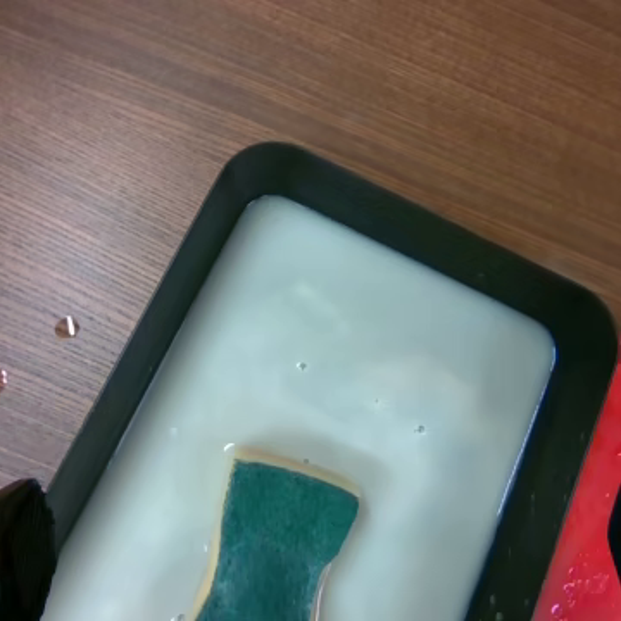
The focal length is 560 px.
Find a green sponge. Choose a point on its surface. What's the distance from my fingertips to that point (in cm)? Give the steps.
Where the fingertips would meet: at (326, 509), depth ≈ 9.5 cm
Green sponge: at (290, 508), depth ≈ 24.6 cm
Ahead = object depth - fingertip depth = 24.6 - 9.5 = 15.1 cm
Right of the fingertips ≈ -1.7 cm
Down from the fingertips ≈ 5.3 cm
Total distance = sqrt(ahead^2 + right^2 + down^2) = sqrt(15.1^2 + (-1.7)^2 + 5.3^2) = 16.1 cm
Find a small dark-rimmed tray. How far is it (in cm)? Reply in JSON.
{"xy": [275, 169], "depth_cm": 25.4}
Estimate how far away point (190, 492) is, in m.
0.24
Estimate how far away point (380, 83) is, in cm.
29.9
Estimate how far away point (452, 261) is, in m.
0.26
